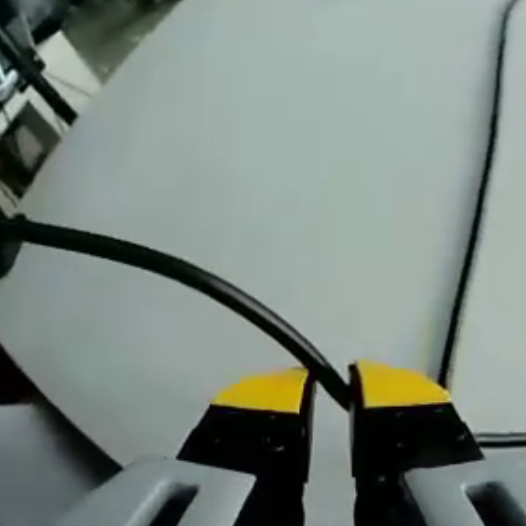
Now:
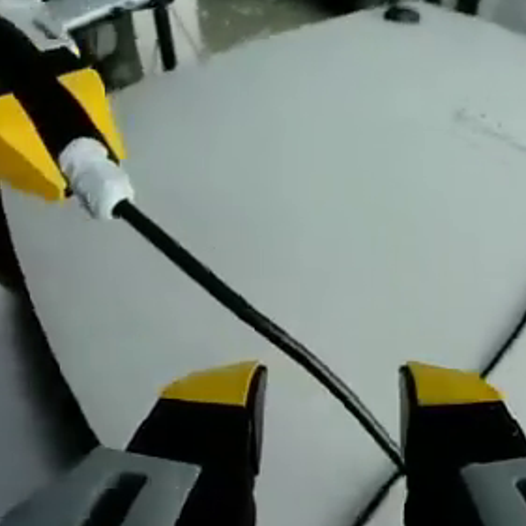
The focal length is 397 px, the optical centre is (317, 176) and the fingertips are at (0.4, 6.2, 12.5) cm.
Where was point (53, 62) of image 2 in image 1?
out of view
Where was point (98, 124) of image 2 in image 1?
out of view
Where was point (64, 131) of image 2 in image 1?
out of view
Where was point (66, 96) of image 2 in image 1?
out of view
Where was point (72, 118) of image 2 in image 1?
out of view
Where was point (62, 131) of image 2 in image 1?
out of view
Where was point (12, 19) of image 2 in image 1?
out of view
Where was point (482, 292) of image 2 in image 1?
[433, 125]
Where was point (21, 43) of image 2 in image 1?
out of view
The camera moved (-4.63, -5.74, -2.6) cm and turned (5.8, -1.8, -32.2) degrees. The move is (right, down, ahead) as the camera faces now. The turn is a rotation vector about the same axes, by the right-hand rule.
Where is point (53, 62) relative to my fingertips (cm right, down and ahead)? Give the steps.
In image 1: out of view, so can't triangulate
Estimated depth ≈ 14.7 cm
Right of the camera ≈ -12.1 cm
Down from the camera ≈ -5.2 cm
From the fingertips = (right, down, depth) - fingertips = (-12.1, -5.2, 14.7) - (0.4, 6.2, 12.5) = (-12.5, -11.4, 2.2) cm
If I closed now, would that point be between the fingertips? no
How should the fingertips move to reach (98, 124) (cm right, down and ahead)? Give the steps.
In image 1: out of view, so can't triangulate
Estimated depth ≈ 13.8 cm
Right of the camera ≈ -8.6 cm
Down from the camera ≈ -2.0 cm
From the fingertips = (right, down, depth) - fingertips = (-8.6, -2.0, 13.8) - (0.4, 6.2, 12.5) = (-9.0, -8.2, 1.3) cm
If I closed now, would that point be between the fingertips? no
